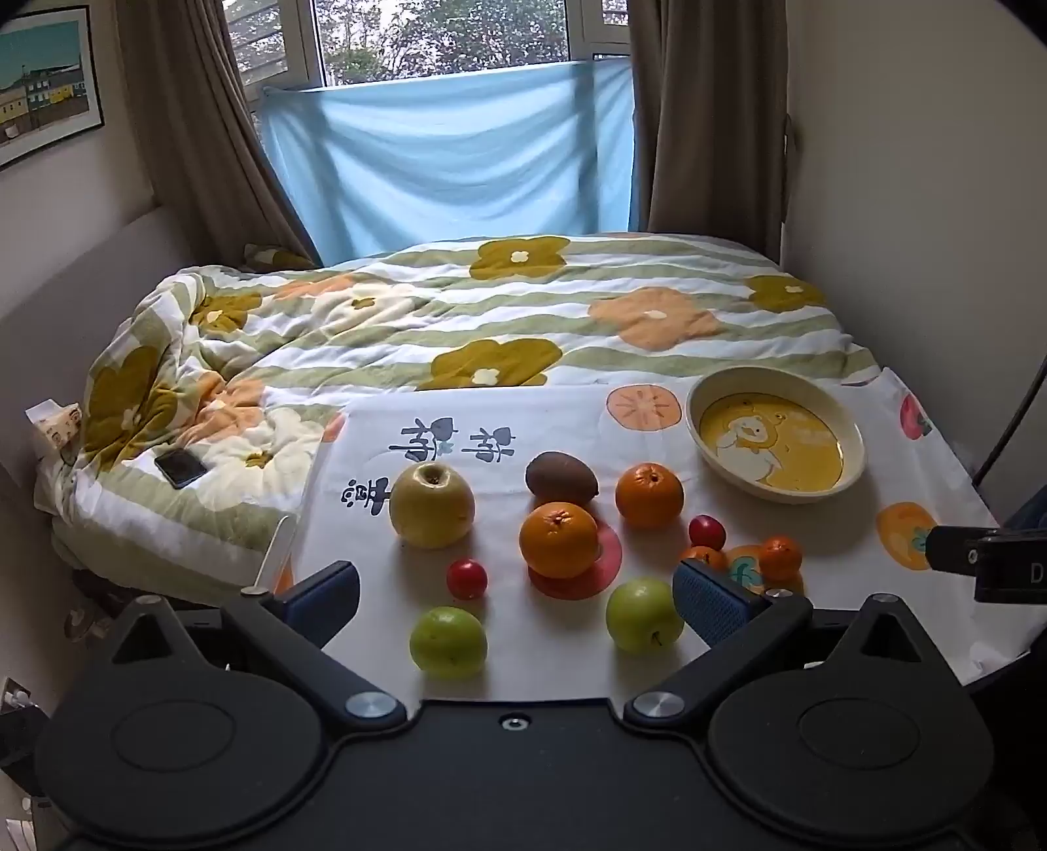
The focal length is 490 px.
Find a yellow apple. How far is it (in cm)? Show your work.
Location: (432, 505)
Endpoints: (426, 461), (437, 548)
Apparent span = √((437 - 426)² + (548 - 461)²) = 88 px
True span ≈ 7.2 cm
Distance from the camera = focal length × true span / apparent span = 490 × 7.2 / 88 = 40.1 cm
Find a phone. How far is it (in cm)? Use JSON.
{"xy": [180, 467], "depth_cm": 80.8}
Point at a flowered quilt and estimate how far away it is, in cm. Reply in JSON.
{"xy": [497, 315], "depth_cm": 108.7}
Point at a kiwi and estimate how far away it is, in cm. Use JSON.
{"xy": [561, 476], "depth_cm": 42.4}
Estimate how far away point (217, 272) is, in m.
1.329
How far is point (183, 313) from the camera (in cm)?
96.4
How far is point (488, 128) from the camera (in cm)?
141.0
